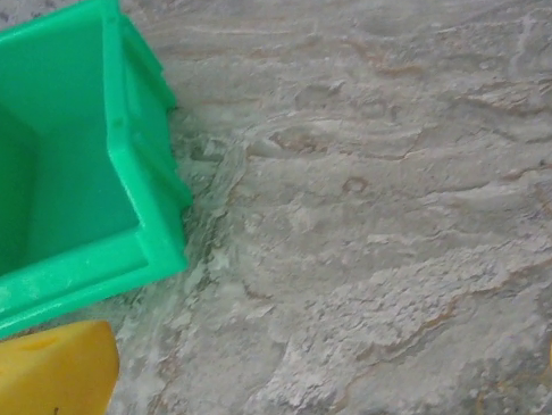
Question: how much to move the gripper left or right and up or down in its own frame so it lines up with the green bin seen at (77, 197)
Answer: In the gripper's own frame, pointing the fingers straight at the green bin seen at (77, 197) calls for a shift of 167 mm to the left and 67 mm down.

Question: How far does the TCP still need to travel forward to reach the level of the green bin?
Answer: For the fingertips to be even with the green bin, the arm must advance 187 mm.

